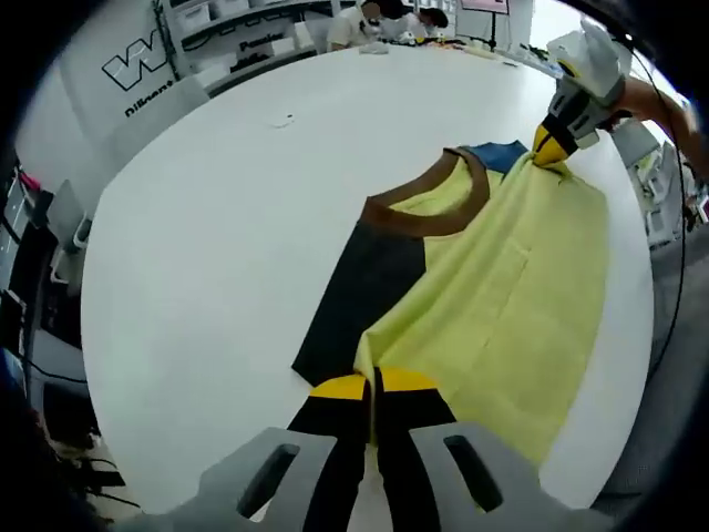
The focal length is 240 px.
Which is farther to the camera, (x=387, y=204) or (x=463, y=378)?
(x=387, y=204)

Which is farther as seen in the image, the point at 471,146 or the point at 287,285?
the point at 471,146

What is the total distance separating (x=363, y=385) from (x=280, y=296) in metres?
0.086

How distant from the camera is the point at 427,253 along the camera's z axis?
15.2cm

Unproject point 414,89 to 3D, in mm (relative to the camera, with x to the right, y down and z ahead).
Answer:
(103, -330, 338)

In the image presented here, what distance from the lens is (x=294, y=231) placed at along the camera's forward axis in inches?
7.07

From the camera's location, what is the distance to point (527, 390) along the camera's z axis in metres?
0.096

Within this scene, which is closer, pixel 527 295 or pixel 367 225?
pixel 527 295

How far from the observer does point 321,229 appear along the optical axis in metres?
0.177

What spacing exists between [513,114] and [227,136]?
500mm

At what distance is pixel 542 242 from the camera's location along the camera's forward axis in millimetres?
150

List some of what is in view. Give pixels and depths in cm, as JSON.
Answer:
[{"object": "yellow garment", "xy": [499, 299], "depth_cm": 13.1}, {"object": "brown ribbed collar", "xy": [427, 216], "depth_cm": 16.9}, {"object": "white table", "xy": [222, 222], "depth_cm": 19.5}]

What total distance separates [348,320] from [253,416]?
0.087 metres

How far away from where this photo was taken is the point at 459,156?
209 mm

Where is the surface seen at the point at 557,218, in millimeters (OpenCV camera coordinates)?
(187, -45, 159)

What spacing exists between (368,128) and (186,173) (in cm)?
27.5

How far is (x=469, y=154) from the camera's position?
0.207 metres

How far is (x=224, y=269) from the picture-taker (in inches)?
6.60
